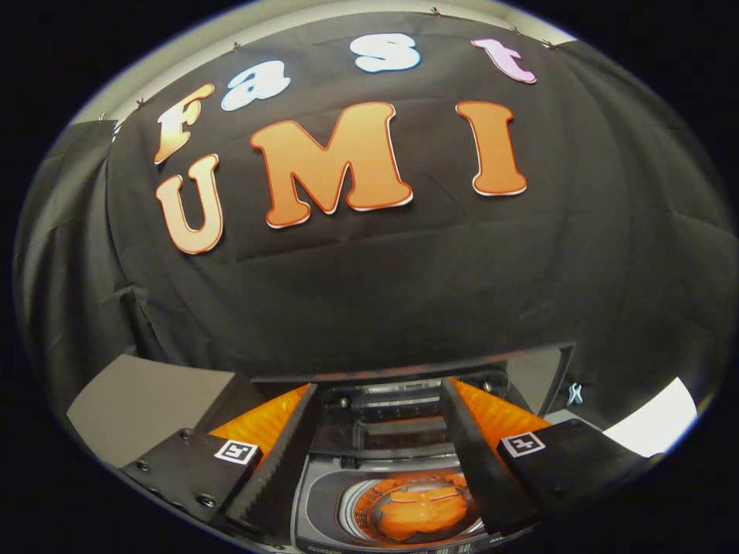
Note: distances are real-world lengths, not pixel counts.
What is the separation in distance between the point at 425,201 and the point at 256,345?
0.726 m

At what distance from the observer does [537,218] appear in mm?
559

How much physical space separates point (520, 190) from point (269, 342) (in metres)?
0.915

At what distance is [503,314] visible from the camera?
0.660 metres

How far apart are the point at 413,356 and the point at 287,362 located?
16.47 inches

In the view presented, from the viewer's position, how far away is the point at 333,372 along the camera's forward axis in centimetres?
75.8

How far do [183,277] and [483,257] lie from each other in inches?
37.66

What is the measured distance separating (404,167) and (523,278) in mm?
485

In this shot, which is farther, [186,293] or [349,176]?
[186,293]

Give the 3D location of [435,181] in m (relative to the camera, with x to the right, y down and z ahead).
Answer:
(0.159, -0.269, 0.552)

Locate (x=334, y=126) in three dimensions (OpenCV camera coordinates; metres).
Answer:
(-0.093, -0.437, 0.511)

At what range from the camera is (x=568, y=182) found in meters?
0.507

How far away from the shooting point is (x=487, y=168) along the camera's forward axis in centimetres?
52.9

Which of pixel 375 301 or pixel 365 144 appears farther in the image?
pixel 375 301

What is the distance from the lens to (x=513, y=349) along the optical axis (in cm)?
70.2

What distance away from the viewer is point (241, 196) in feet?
1.907

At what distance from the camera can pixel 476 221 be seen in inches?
22.78

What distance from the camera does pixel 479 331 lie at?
681mm

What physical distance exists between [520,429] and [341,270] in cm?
59.5

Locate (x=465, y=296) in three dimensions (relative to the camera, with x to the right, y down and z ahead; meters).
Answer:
(0.264, 0.062, 0.647)

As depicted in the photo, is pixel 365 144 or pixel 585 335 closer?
pixel 365 144
